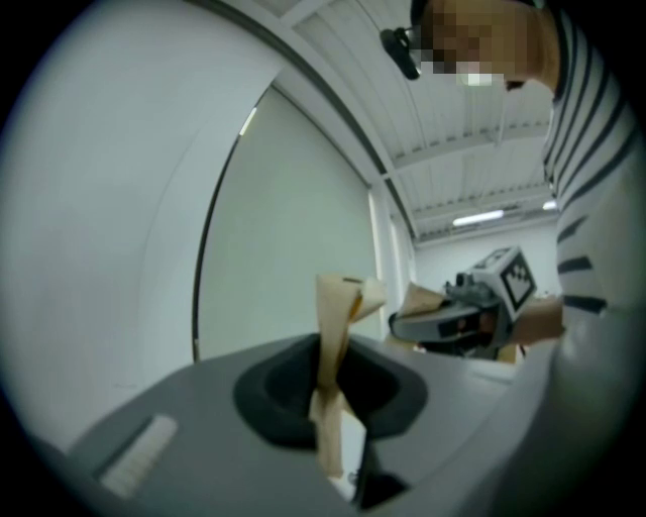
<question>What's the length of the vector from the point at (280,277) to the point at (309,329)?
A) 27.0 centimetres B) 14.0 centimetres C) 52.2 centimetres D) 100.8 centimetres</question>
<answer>A)</answer>
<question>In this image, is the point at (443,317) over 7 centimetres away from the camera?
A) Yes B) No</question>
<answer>A)</answer>
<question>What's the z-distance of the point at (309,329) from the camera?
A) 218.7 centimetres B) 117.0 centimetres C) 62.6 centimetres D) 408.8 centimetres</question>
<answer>C)</answer>
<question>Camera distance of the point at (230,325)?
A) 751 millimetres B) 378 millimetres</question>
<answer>B)</answer>
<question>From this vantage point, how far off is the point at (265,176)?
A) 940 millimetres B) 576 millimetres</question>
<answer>B)</answer>
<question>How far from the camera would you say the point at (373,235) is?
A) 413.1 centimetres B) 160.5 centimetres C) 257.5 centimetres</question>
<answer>B)</answer>
